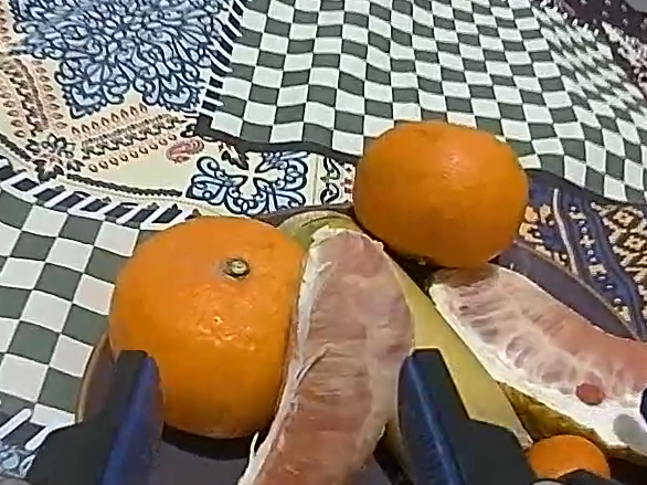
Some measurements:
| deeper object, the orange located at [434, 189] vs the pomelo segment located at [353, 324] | The orange |
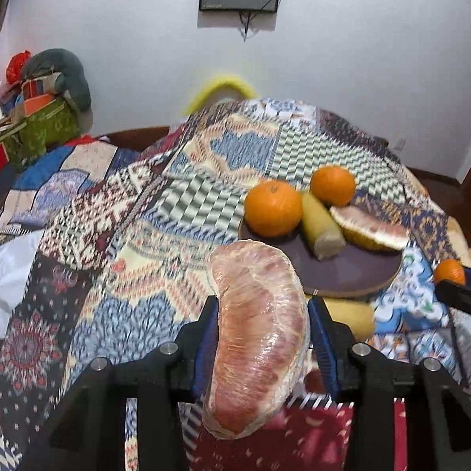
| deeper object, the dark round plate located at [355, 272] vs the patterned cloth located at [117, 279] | The dark round plate |
